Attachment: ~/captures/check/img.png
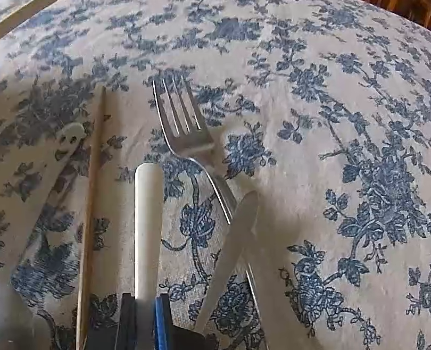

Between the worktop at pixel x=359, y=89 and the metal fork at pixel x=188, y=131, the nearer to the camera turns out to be the metal fork.
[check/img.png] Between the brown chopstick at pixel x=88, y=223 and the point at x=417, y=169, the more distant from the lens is the point at x=417, y=169.
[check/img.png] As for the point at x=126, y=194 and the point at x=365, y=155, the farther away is the point at x=365, y=155.
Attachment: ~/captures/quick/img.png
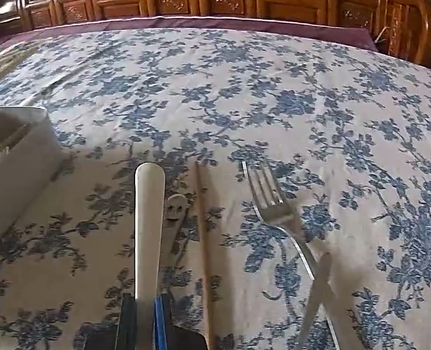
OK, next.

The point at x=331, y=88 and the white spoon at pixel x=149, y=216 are 35 cm apart.
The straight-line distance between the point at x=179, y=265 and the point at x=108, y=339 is 12 cm.
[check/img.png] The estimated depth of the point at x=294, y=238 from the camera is 16 cm.
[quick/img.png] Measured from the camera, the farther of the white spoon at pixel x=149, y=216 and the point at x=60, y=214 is the point at x=60, y=214.
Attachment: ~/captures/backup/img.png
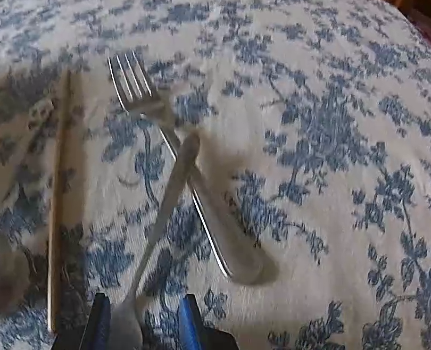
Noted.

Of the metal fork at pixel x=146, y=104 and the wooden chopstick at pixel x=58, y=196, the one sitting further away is the metal fork.
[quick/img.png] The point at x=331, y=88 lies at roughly 41 cm from the camera.
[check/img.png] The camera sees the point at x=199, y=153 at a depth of 19 cm.
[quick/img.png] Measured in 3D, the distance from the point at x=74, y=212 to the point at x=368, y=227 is 23 cm.
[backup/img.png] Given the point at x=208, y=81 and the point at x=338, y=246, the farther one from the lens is the point at x=208, y=81.
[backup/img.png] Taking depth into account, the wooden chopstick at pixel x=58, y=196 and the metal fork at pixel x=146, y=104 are 9 cm apart.
